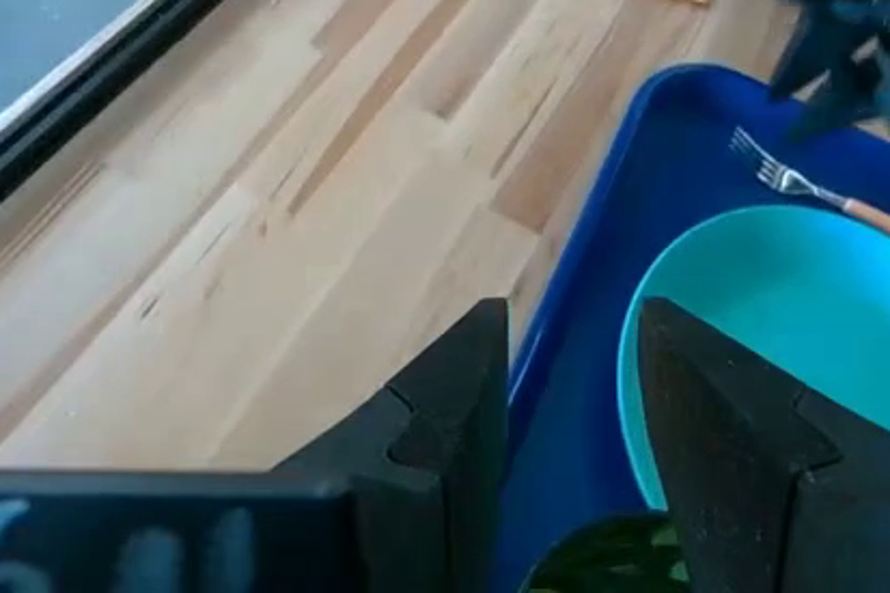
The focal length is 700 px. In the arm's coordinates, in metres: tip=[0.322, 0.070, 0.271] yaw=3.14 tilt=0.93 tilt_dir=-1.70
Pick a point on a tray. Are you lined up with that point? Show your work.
Tray: pixel (673, 175)
Where the gripper would land if lowered straight down: (443, 554)
Error right in the image ~ 0.146 m
Error up in the image ~ 0.241 m
Image right, in the arm's axes = (cos(yaw), sin(yaw)) = (cos(3.14), sin(3.14)) = (-1.000, 0.002)
Image up, in the arm's axes = (-sin(yaw), cos(yaw)) = (-0.002, -1.000)
Move = error right * image right + error up * image up = 0.146 * (-1.000, 0.002) + 0.241 * (-0.002, -1.000) = (-0.146, -0.241) m
Goal = tip + move = (0.322, 0.070) + (-0.146, -0.241) = (0.176, -0.171) m
Length of the move = sqrt((-0.146)**2 + (-0.241)**2) = 0.282 m
Lined up (within 0.02 m)? 0.282 >= 0.02, so no
